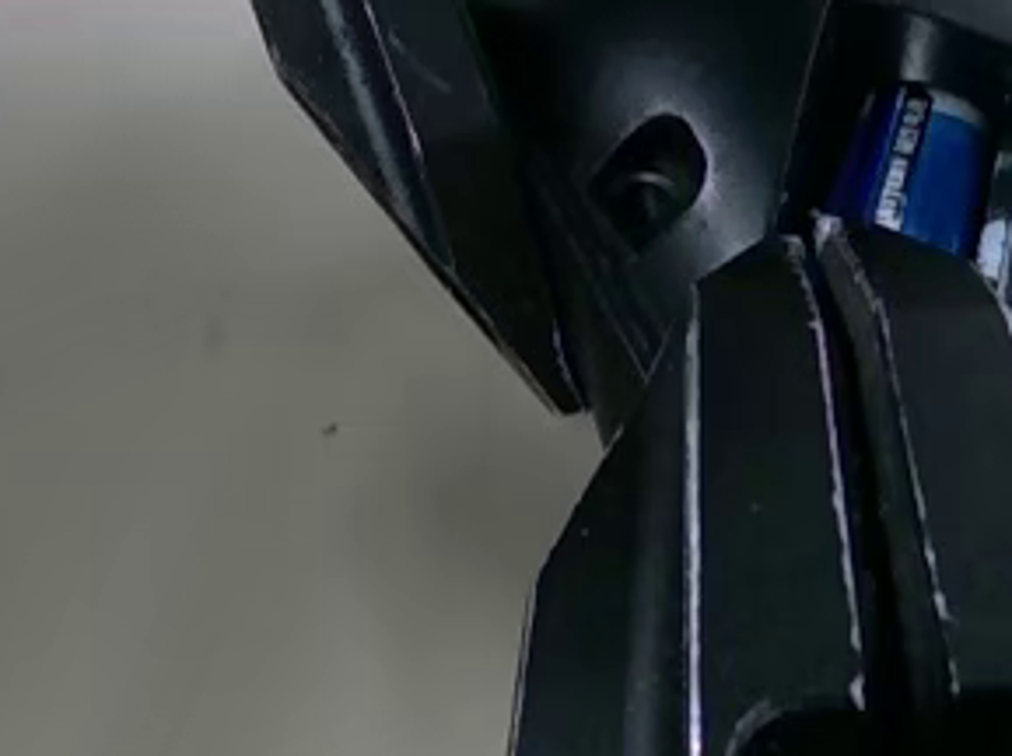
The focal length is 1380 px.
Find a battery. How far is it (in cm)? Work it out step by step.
Location: (915, 162)
Endpoints: (852, 143), (983, 182)
Size in pixels = √((983 - 852)² + (182 - 143)²) = 137 px
Physical size ≈ 1.1 cm
Distance from the camera = focal length · physical size / size in pixels = 1380 · 1.1 / 137 = 11.1 cm
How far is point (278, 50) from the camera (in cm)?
10.8
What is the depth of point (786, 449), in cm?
6.6
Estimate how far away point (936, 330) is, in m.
0.07
